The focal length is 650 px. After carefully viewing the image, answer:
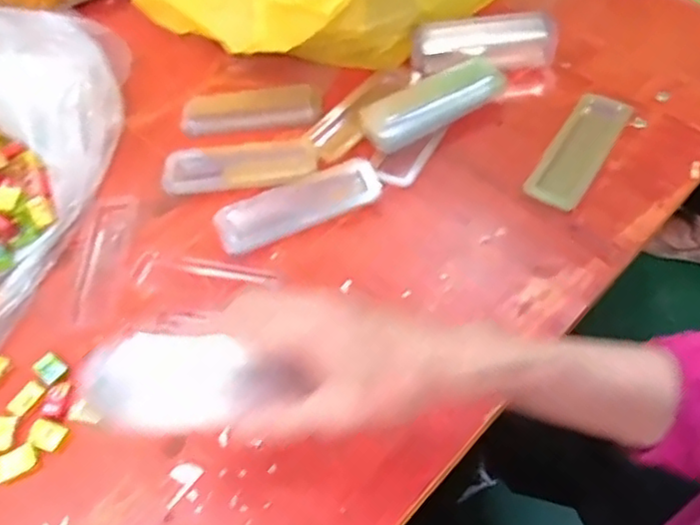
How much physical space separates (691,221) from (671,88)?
682 mm

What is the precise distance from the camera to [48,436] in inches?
18.83

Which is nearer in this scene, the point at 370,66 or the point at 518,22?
the point at 518,22

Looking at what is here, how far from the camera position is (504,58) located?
2.063ft

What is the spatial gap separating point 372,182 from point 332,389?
0.25 metres

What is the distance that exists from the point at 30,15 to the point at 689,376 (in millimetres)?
676

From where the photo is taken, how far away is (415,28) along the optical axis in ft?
2.07

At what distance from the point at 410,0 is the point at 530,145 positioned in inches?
7.02

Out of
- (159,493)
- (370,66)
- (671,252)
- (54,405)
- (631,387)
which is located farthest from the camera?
(671,252)

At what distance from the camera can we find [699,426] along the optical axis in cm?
35.9

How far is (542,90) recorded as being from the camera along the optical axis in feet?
2.02

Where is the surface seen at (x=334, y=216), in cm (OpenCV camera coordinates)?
(-1.3, -4.0, 56.2)

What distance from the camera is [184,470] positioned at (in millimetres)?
452

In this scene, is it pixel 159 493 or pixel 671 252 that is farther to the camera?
pixel 671 252

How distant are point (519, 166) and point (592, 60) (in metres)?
0.17

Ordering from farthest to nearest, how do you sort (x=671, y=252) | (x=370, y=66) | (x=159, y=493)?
(x=671, y=252) > (x=370, y=66) > (x=159, y=493)

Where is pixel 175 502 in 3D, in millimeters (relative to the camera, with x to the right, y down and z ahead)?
(-116, 161, 441)

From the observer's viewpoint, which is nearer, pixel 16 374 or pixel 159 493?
pixel 159 493

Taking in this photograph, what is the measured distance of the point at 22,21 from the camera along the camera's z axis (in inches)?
26.19

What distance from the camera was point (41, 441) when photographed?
47.7cm

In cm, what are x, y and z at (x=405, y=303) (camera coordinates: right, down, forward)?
(4.4, 3.2, 50.2)

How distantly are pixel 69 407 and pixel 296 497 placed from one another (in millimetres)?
187

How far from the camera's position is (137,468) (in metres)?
0.46
